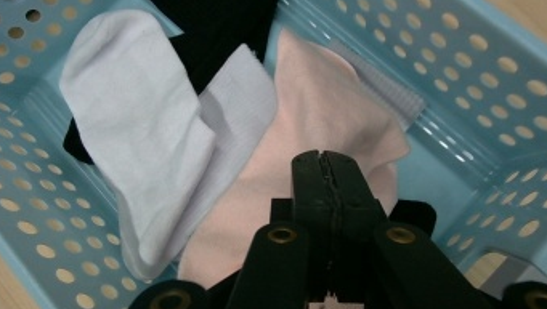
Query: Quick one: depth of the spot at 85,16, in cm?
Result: 24.7 centimeters
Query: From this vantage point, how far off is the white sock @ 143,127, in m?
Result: 0.218 meters
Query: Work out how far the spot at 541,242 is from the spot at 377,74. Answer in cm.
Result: 12.4 centimeters
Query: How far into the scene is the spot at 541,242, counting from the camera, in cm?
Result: 11.8 centimeters
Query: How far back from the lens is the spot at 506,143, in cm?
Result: 18.0 centimeters
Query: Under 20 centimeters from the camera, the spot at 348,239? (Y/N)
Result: Y
